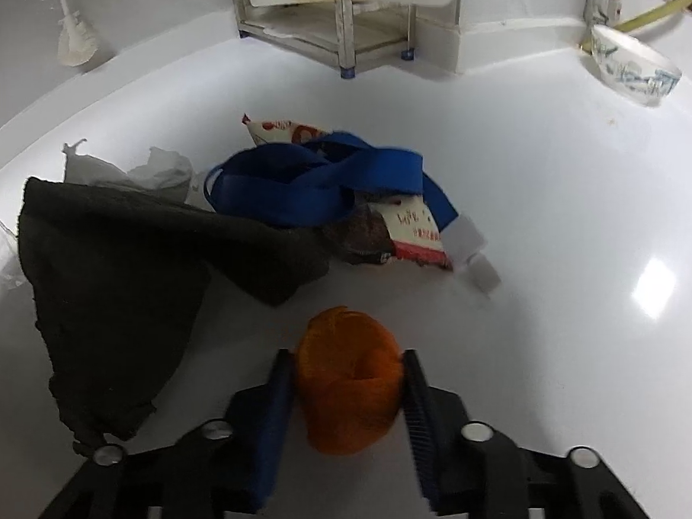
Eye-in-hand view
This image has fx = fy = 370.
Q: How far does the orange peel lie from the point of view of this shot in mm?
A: approx. 101mm
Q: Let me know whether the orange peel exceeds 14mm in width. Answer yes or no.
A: yes
